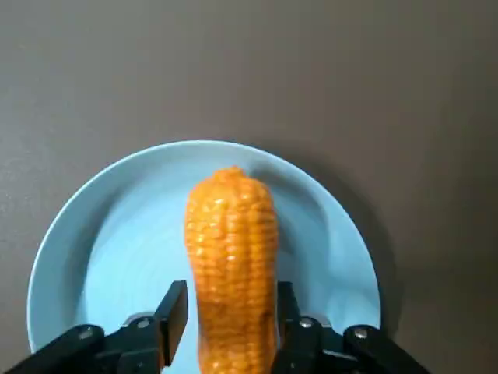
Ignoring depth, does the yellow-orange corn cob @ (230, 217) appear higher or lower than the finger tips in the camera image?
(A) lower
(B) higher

(B) higher

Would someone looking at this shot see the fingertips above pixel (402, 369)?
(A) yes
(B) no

(A) yes

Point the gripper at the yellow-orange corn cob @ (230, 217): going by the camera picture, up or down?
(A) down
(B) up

(B) up

